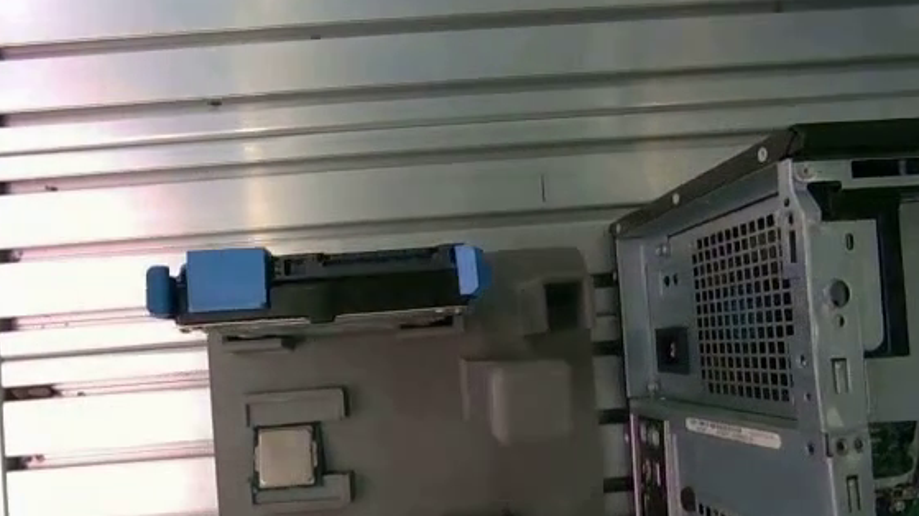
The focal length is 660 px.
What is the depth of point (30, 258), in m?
0.379
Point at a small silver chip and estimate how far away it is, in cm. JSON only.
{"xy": [285, 451], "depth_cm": 35.8}
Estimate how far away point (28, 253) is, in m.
0.382
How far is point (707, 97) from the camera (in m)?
0.391
